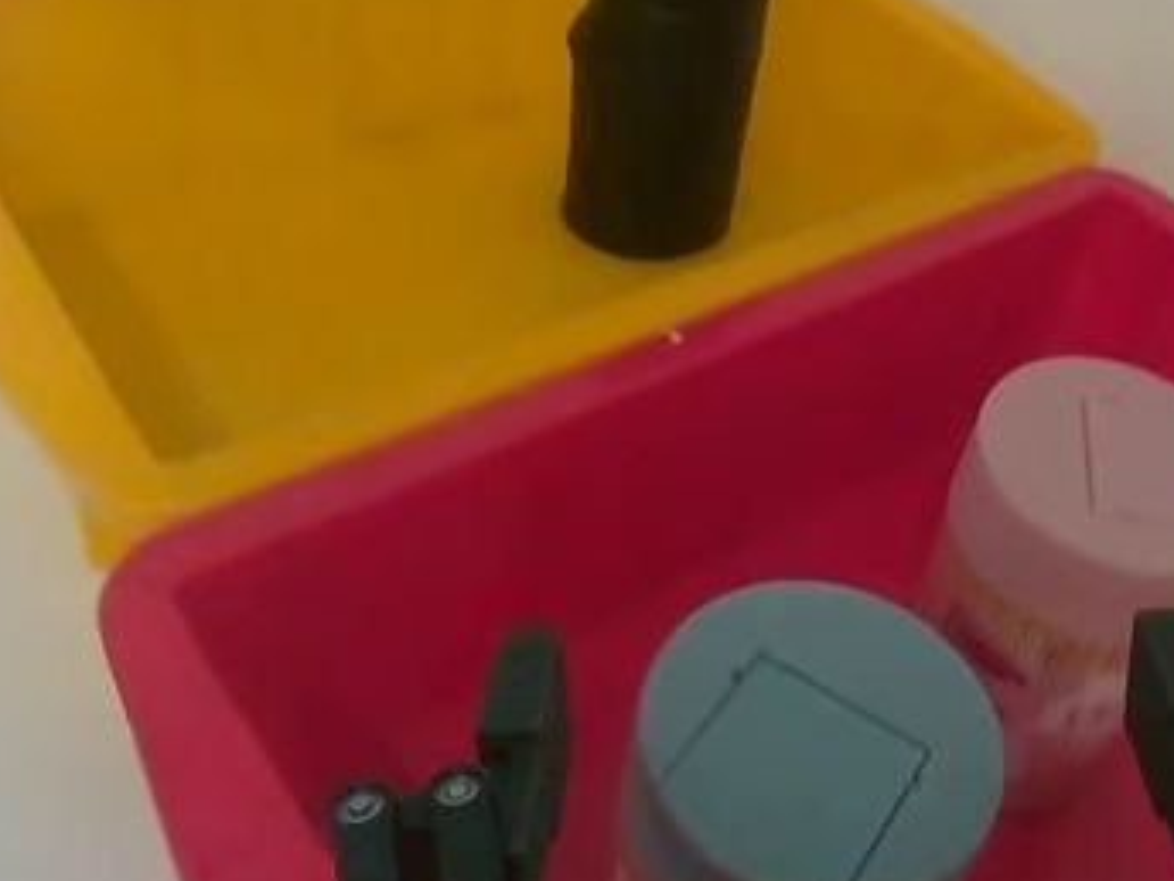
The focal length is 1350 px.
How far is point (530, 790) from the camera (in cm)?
15.0
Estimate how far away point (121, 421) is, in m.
0.21
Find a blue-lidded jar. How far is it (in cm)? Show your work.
Position in the image: (813, 787)
Opposite edges: (636, 764), (1005, 764)
Size in pixels = 1005 - 636 = 369 px
Actual size ≈ 4.9 cm
Depth = focal length * actual size / size in pixels = 1350 * 4.9 / 369 = 17.9 cm
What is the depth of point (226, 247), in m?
0.35
